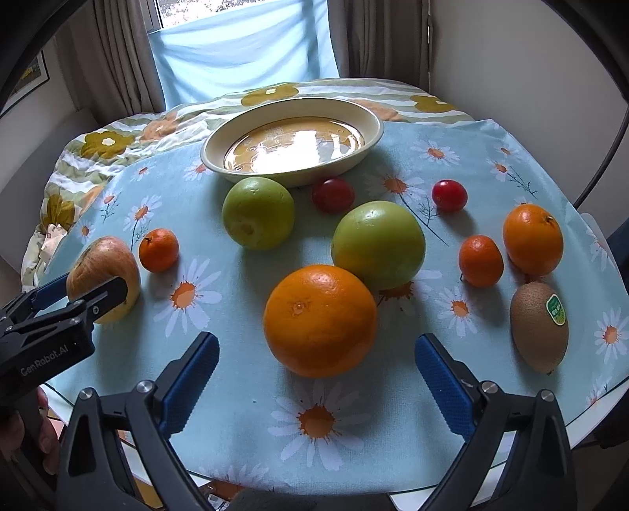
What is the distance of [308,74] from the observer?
3.759 ft

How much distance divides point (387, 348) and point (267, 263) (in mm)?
102

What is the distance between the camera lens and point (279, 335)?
0.105 metres

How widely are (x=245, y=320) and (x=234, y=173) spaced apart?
0.118m

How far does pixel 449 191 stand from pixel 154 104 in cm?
174.8

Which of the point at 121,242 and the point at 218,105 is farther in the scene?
the point at 218,105

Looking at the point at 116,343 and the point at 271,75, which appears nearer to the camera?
the point at 116,343

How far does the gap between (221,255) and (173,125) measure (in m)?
1.102

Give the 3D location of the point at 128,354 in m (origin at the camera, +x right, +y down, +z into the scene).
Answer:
(-0.148, 0.068, 0.140)

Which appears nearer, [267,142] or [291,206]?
[291,206]

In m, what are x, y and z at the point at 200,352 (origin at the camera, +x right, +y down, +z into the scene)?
(-0.049, 0.036, 0.091)

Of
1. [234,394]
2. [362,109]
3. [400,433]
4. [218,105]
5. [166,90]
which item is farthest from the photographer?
[166,90]

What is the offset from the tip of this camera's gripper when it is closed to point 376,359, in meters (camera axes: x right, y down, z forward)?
(0.035, 0.016, 0.002)

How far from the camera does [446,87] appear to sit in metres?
0.867

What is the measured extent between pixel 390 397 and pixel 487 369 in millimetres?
68

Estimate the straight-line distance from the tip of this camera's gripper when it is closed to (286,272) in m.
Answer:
0.055

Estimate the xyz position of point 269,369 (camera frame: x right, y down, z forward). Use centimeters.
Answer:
(-2.7, 6.0, 13.3)

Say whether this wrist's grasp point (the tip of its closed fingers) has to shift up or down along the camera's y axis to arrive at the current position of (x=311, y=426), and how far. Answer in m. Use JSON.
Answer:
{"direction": "down", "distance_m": 0.050}

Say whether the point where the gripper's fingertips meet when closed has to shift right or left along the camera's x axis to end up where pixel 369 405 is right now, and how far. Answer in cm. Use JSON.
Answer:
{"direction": "right", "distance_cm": 2.9}

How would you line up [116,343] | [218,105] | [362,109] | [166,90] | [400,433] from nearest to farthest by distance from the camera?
[400,433], [116,343], [362,109], [218,105], [166,90]

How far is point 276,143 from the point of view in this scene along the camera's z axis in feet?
0.848

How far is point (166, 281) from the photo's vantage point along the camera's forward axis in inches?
6.86

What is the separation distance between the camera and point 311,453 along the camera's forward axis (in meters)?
0.103

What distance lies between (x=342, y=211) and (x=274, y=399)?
14.8 cm

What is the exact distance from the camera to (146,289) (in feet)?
0.564

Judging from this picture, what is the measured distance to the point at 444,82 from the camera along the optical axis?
2.825ft

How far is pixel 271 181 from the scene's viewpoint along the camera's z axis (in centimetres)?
15.6
